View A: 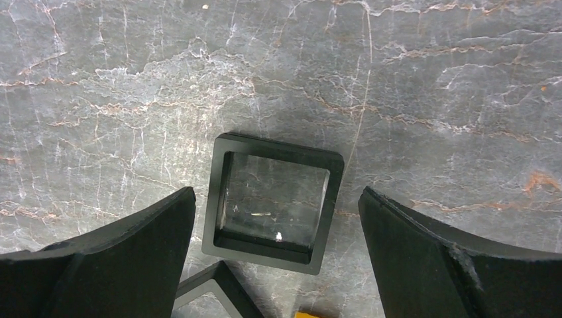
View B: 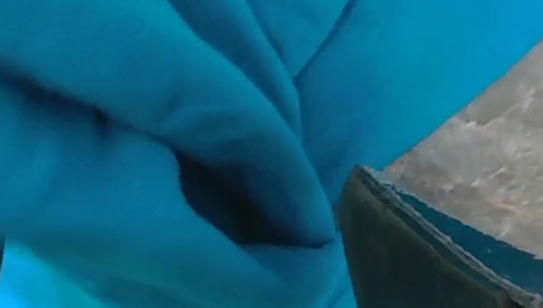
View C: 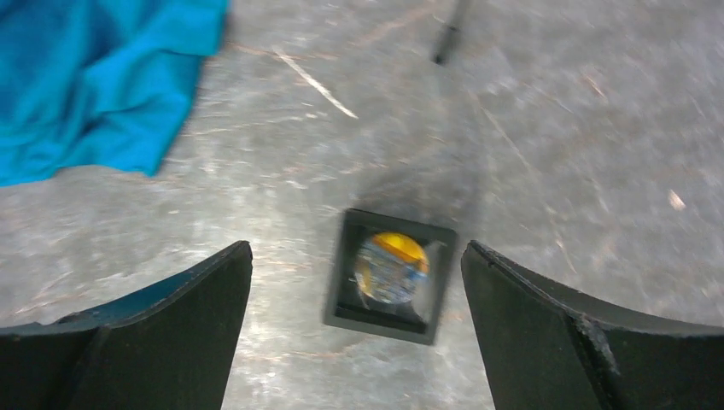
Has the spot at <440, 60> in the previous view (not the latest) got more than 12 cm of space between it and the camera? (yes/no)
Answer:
Yes
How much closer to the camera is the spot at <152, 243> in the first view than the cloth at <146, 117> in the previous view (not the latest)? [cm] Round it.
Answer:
4 cm
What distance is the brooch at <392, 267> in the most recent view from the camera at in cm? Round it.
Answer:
22 cm
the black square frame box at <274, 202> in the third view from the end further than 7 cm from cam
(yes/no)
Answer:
Yes
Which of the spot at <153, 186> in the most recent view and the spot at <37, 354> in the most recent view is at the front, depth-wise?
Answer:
The spot at <37, 354> in the most recent view
